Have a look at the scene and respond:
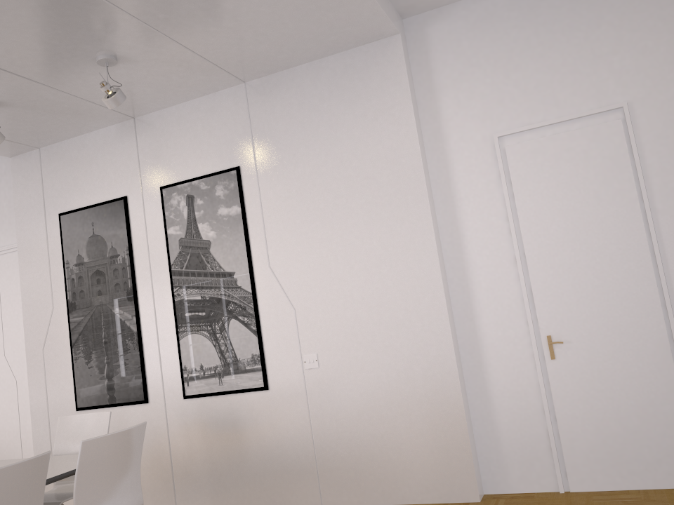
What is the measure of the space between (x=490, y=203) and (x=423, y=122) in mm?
794

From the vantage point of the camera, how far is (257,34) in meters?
4.22

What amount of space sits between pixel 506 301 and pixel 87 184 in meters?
3.76

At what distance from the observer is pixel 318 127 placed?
4746 millimetres

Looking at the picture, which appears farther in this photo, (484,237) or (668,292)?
(484,237)

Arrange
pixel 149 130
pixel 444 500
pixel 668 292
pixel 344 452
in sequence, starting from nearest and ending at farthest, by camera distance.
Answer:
pixel 668 292, pixel 444 500, pixel 344 452, pixel 149 130

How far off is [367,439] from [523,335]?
1322mm

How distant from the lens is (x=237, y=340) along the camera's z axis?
490 cm

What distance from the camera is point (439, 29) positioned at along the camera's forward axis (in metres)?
4.60

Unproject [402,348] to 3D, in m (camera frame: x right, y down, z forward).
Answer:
(0.46, 0.68, 4.42)

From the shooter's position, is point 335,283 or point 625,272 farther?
point 335,283

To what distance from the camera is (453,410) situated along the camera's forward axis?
4261 millimetres

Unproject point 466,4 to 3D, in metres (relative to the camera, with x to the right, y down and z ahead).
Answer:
(0.95, -1.82, 4.53)

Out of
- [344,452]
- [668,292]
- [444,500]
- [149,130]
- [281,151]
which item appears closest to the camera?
[668,292]

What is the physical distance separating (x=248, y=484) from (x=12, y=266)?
3.26m

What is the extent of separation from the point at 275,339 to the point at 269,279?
0.46 m

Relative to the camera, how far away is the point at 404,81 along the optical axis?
14.8 feet

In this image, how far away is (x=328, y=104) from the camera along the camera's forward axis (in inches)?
186

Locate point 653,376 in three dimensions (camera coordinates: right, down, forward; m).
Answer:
(1.99, 0.78, 3.95)

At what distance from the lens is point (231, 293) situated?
4939 mm

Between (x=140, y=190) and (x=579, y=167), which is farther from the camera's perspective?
(x=140, y=190)

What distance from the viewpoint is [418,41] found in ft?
15.3

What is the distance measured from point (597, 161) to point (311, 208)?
203cm
